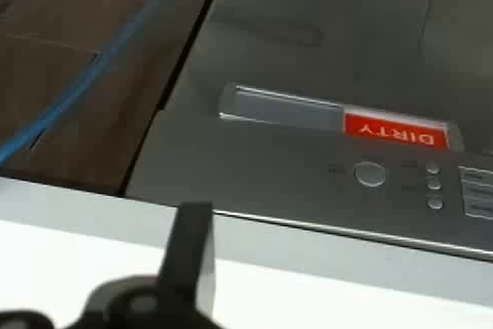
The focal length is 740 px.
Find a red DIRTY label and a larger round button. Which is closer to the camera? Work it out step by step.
Red DIRTY label: at (368, 126), depth ≈ 55.0 cm
Larger round button: at (368, 172), depth ≈ 48.9 cm
Compare the depths: 48.9 < 55.0
Answer: larger round button
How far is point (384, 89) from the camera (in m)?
0.623
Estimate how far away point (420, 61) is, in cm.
68.7
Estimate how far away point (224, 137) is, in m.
0.501
